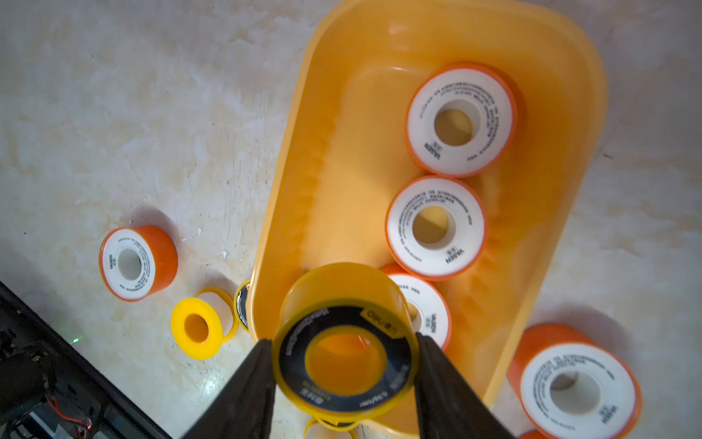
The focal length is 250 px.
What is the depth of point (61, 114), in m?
0.284
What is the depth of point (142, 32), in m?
0.253
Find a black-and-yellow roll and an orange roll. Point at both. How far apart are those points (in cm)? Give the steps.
Black-and-yellow roll: at (335, 366), depth ~ 9.9 cm
Orange roll: at (137, 252), depth ~ 24.5 cm
Offset in the image plane ~ 20.3 cm
Depth offset = 24.5 - 9.9 = 14.6 cm
Distance = sqrt(offset in the image plane**2 + depth offset**2) = sqrt(20.3**2 + 14.6**2) = 25.0 cm
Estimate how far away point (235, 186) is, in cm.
24.4
